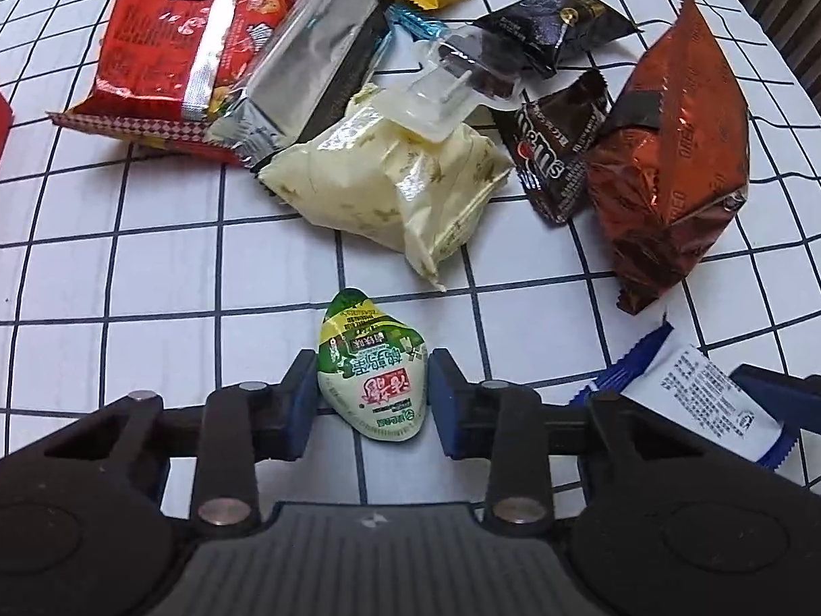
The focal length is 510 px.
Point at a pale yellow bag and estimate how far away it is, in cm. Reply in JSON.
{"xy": [392, 184], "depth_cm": 15.8}
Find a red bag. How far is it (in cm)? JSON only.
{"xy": [183, 49], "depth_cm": 19.1}
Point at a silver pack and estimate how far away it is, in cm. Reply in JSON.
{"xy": [312, 63], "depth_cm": 19.1}
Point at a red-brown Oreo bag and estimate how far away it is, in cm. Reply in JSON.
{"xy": [669, 157], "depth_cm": 12.1}
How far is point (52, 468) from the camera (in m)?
0.061
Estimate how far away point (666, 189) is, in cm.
11.9
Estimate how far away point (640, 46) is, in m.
0.249
